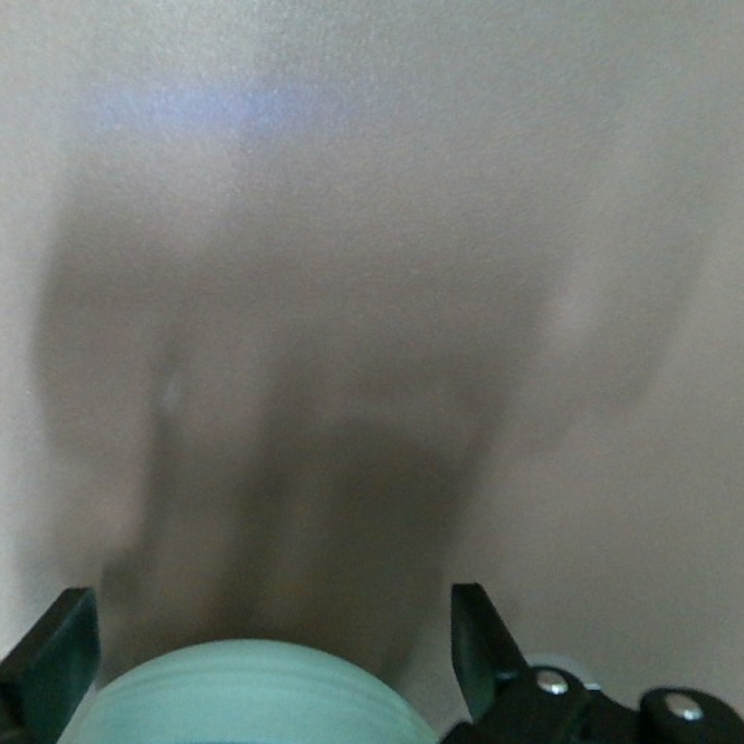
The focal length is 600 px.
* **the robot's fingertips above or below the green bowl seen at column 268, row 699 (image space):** above
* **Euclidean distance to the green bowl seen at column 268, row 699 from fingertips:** 31 mm
